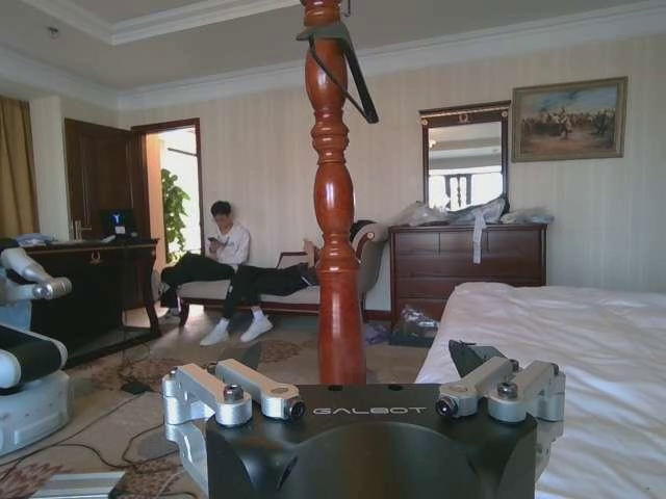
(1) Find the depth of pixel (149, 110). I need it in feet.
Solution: 15.0 ft
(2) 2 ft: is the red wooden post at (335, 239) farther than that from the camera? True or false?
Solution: true
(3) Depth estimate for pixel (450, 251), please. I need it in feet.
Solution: 10.4 ft
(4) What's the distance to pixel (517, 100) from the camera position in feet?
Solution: 11.0 ft
